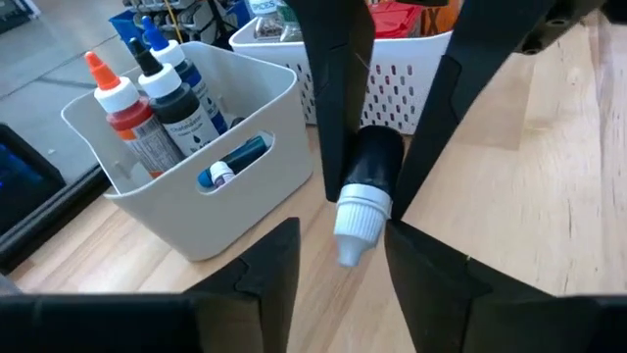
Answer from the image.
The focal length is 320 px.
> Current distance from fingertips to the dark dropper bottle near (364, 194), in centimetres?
1.8cm
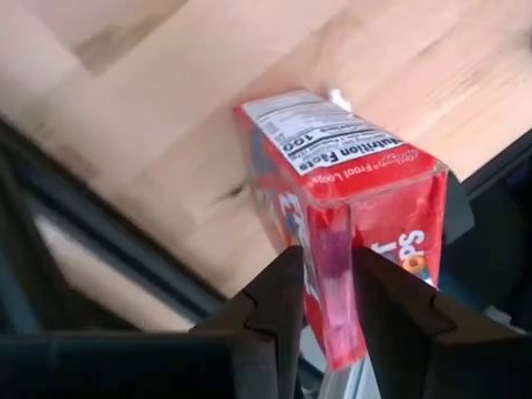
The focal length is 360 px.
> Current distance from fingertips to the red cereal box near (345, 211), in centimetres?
2.1cm
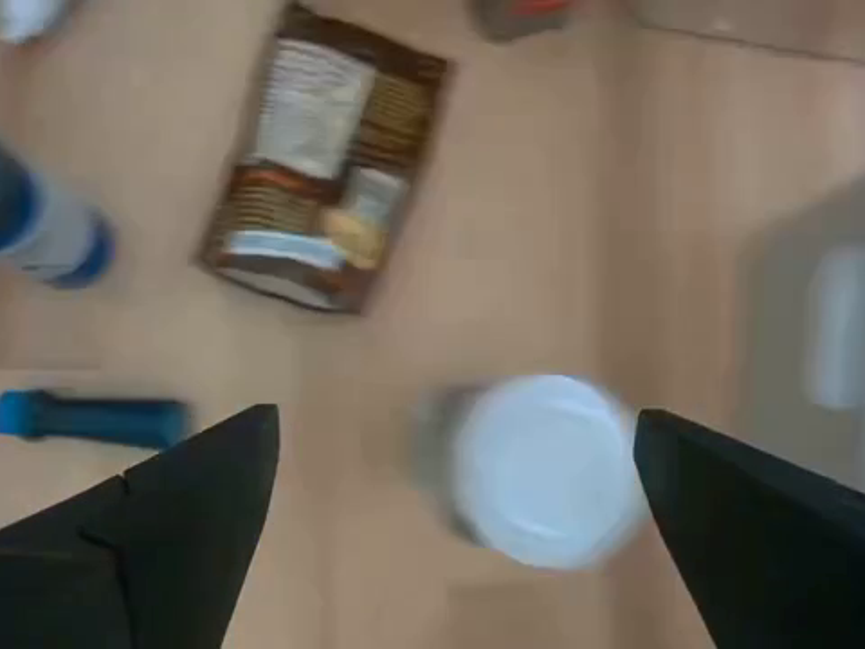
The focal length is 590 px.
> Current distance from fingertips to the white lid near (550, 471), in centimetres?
3.6cm
